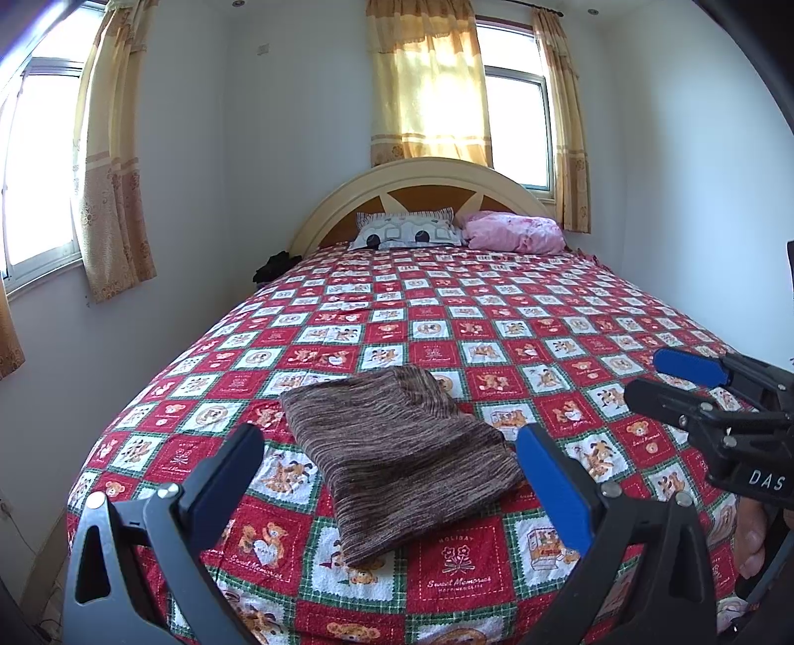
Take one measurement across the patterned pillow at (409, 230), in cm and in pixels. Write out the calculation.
Real size ≈ 53.2 cm
Edges: (358, 233), (458, 229)
Size in pixels = √((458 - 358)² + (233 - 229)²) = 100 px
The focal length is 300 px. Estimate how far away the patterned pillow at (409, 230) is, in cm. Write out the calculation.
Distance from the camera = focal length × real size / size in pixels = 300 × 53.2 / 100 = 159.6 cm
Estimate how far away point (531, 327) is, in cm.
59.3
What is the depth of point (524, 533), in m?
0.208
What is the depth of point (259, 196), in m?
1.695
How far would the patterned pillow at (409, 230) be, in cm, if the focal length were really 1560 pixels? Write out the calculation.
Distance from the camera = focal length × real size / size in pixels = 1560 × 53.2 / 100 = 829.9 cm
